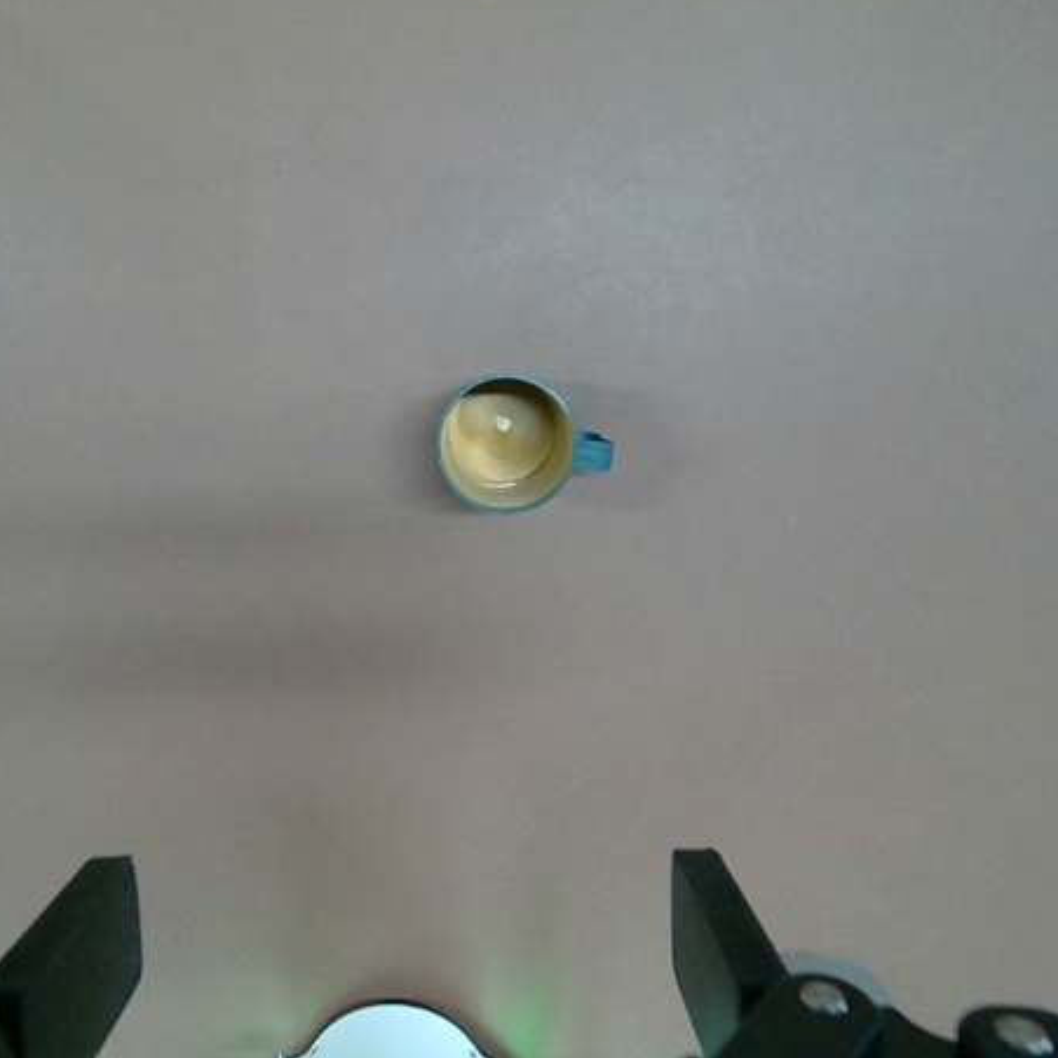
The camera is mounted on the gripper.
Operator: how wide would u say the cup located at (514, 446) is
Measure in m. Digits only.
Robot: 0.093
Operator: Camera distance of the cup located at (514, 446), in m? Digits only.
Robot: 0.622
